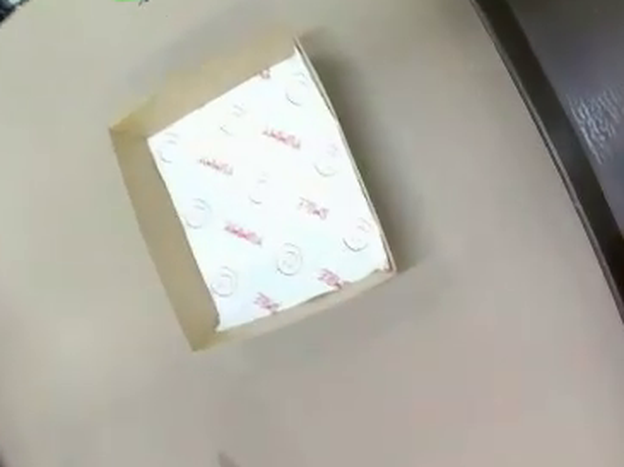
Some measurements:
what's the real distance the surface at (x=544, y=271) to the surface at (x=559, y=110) 8.4 centimetres
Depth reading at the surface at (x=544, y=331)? 31.4 centimetres
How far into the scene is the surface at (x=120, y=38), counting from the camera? 38.1 centimetres
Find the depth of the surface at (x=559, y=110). 29.7 centimetres
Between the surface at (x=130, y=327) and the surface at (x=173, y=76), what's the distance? 16.5 centimetres
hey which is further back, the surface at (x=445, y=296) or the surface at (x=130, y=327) the surface at (x=130, y=327)
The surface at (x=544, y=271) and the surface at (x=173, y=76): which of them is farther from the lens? the surface at (x=173, y=76)
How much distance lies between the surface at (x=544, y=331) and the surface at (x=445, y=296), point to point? 5.7 centimetres
